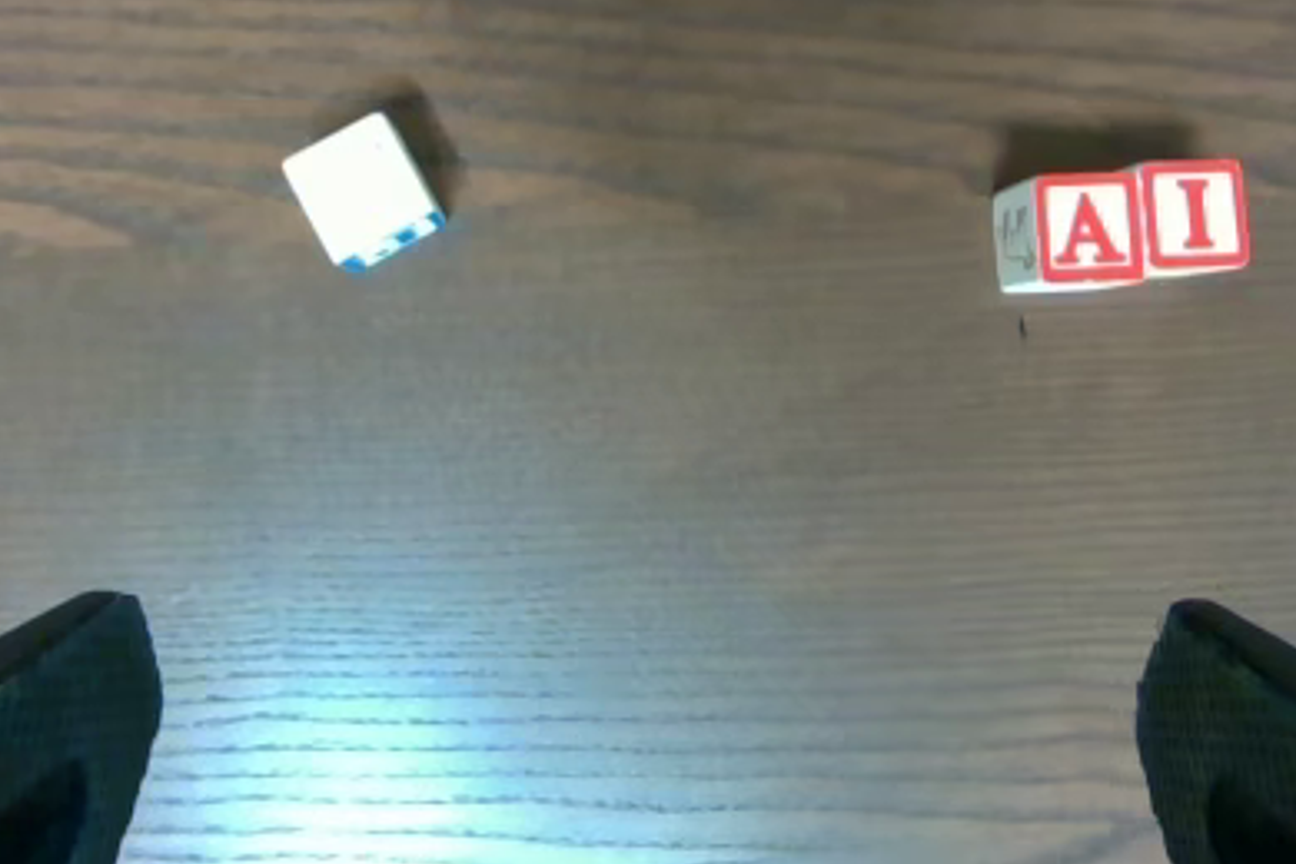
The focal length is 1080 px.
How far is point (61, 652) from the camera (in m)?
0.08
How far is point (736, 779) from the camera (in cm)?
30.2
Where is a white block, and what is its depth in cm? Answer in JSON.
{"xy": [1197, 217], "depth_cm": 29.3}
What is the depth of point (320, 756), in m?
0.29
